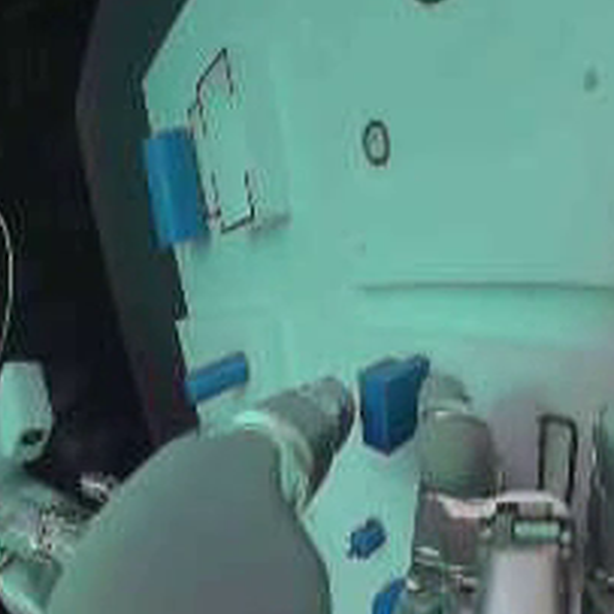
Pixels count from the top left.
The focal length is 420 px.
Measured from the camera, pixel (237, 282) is 25.7 centimetres away.
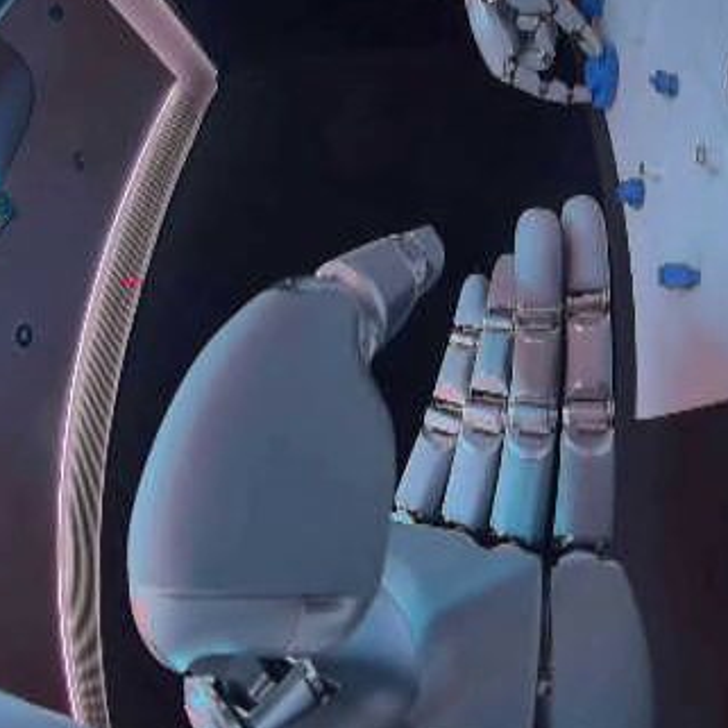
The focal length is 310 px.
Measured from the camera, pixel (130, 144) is 120.2 centimetres away.
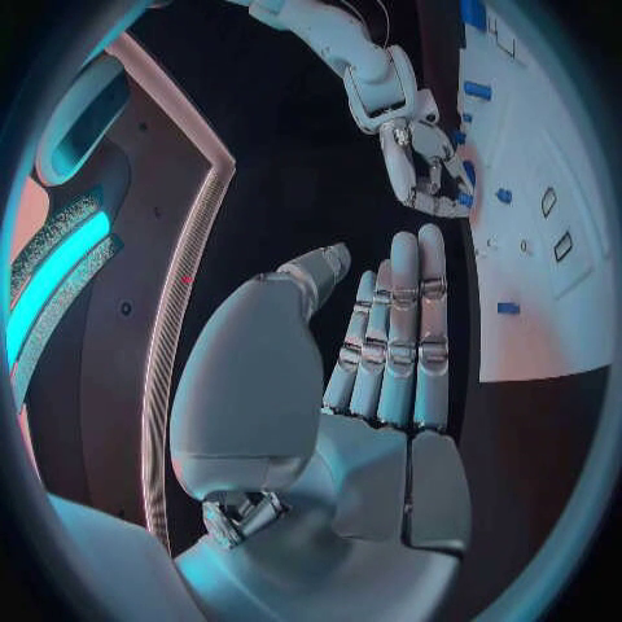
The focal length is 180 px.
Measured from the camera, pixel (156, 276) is 99.2 centimetres away.
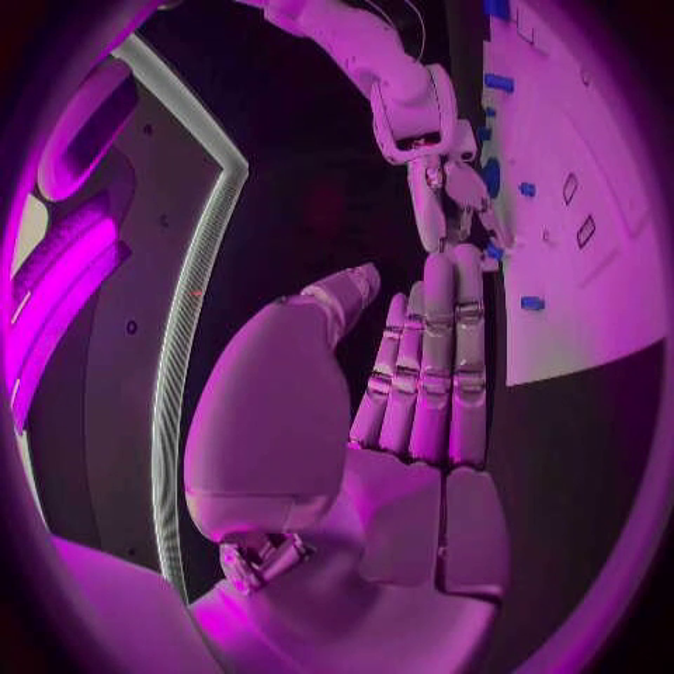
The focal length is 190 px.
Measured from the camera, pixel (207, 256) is 122.8 centimetres away.
